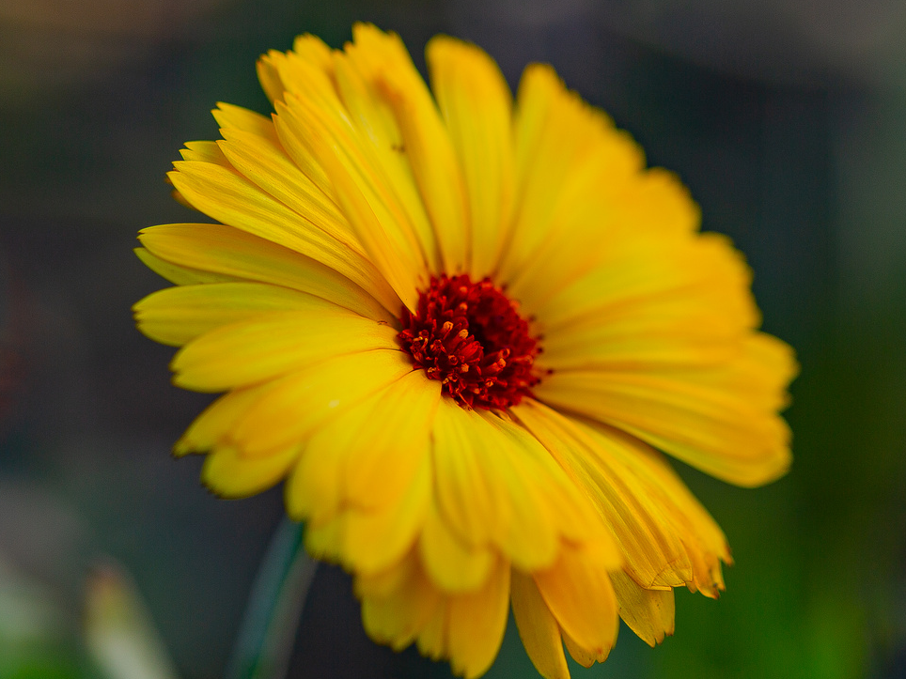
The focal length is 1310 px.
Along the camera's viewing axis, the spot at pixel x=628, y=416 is 4.6 in out.
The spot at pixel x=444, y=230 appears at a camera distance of 4.8 in.
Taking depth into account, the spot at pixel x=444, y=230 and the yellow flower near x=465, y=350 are 0.5 in apart.
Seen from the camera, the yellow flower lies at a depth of 4.5 in.
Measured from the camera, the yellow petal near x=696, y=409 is 4.6 in away.
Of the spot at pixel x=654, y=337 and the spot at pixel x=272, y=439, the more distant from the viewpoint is the spot at pixel x=654, y=337.
